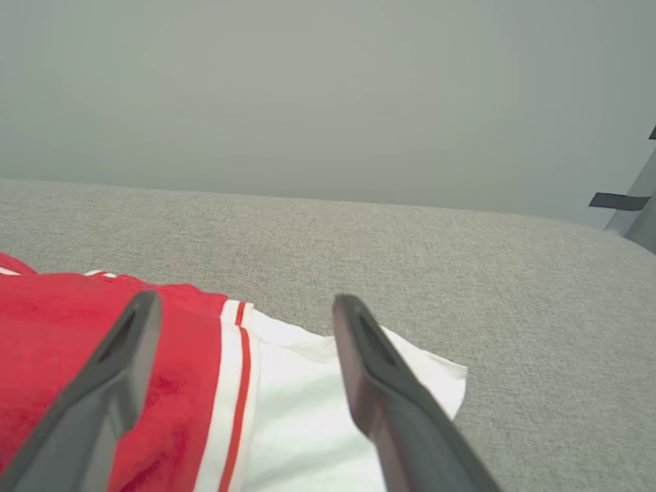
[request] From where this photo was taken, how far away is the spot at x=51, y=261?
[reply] 0.26 metres
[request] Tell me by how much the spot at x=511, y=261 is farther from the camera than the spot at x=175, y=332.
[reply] 0.18 metres
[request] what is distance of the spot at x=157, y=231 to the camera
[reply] 0.31 metres
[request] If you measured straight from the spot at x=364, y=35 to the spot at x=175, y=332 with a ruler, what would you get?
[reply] 0.43 metres
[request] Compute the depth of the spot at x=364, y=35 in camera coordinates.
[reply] 0.49 metres
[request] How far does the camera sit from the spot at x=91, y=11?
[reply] 0.46 metres
